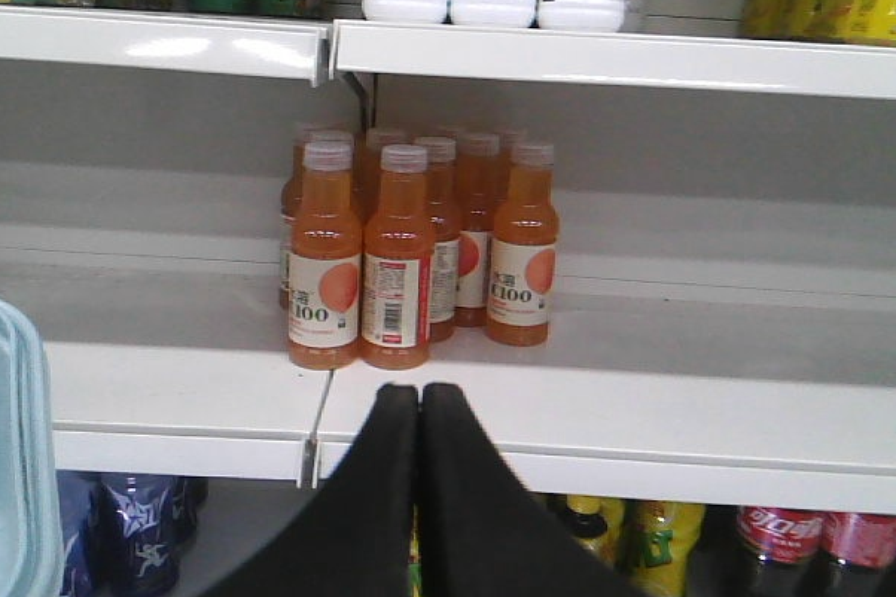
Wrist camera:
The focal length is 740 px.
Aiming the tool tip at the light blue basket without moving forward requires 19 cm left and 17 cm down.
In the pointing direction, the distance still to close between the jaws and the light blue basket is 17 cm.
